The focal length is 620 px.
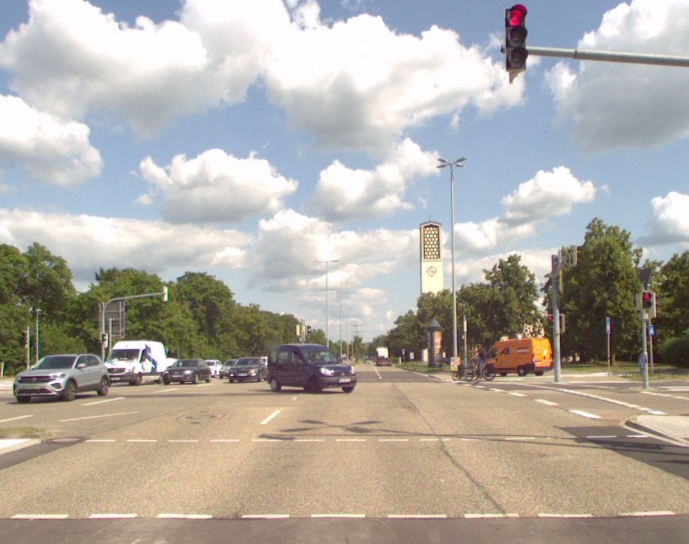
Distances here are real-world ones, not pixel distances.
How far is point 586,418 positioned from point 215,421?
7.64m

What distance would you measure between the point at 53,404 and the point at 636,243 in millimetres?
52070

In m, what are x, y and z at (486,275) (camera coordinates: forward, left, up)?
(54.37, -12.21, -0.39)

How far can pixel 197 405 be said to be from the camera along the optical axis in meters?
17.3

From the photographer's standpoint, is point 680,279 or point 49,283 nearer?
point 680,279

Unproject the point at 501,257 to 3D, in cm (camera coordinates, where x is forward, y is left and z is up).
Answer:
(5398, -1344, 104)

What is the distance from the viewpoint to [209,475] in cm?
721

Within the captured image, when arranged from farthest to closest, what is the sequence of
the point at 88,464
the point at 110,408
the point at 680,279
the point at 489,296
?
the point at 680,279 → the point at 489,296 → the point at 110,408 → the point at 88,464

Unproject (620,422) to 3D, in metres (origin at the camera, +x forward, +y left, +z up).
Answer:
(11.76, -5.32, -2.88)

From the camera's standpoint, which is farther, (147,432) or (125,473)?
(147,432)

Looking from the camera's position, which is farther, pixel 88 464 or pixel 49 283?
pixel 49 283

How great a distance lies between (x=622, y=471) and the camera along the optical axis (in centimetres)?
724

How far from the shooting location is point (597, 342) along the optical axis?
53.6m

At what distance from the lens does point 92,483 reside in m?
6.85

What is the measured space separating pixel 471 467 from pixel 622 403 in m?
9.06

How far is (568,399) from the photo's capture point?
16.5 m

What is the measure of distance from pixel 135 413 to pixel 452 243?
29.8m

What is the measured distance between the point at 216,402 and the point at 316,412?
189 inches

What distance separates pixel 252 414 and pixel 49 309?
61303 millimetres

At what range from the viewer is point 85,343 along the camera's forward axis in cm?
6272

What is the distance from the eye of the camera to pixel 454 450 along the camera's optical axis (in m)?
8.81

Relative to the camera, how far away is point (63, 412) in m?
16.3

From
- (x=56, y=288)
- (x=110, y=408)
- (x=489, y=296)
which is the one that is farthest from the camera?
(x=56, y=288)
